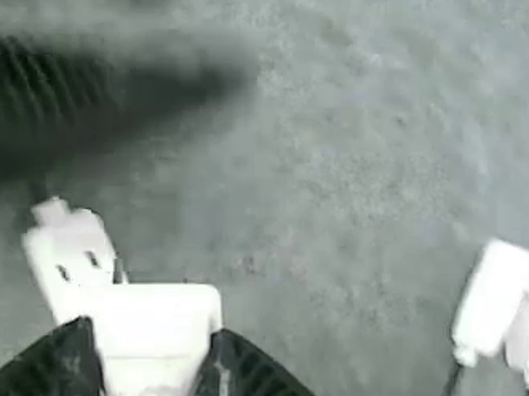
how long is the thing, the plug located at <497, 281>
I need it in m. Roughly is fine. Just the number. 0.06
